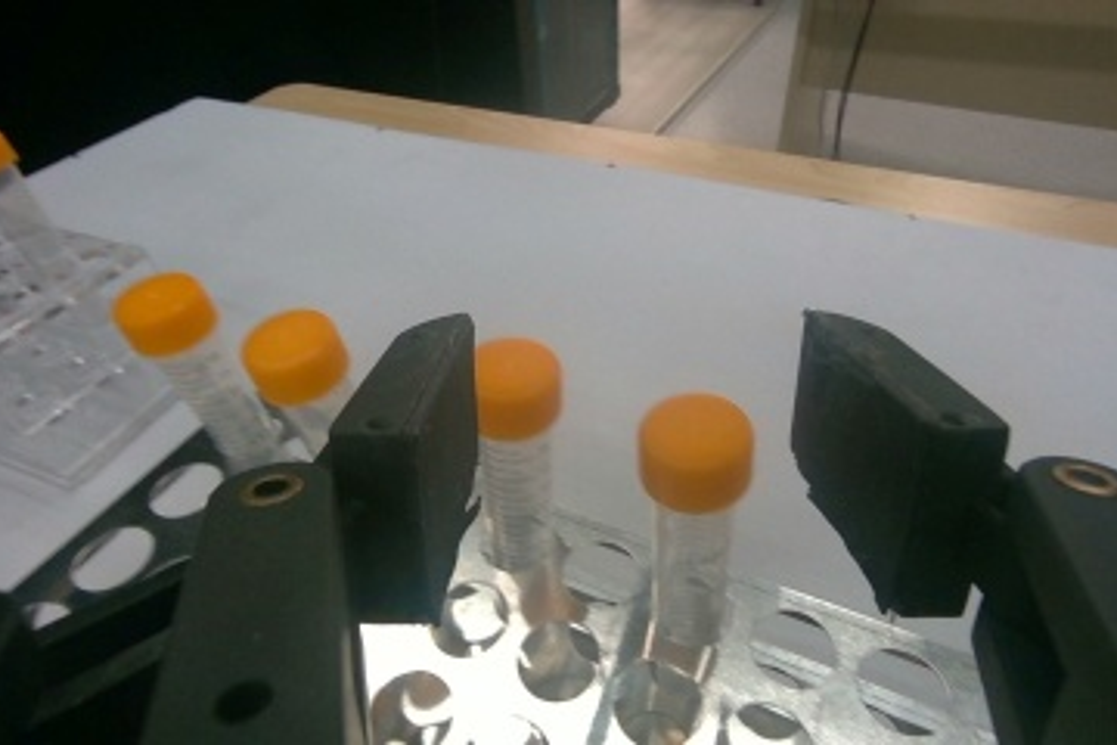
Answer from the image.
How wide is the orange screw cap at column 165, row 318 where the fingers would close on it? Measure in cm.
About 2.0 centimetres, judging by the image.
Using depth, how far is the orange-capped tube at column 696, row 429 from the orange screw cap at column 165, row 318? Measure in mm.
Around 128 millimetres.
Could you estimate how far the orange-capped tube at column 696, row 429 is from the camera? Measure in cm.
The depth is 12.0 centimetres.
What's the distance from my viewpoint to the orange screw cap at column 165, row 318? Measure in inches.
I'd say 6.3 inches.
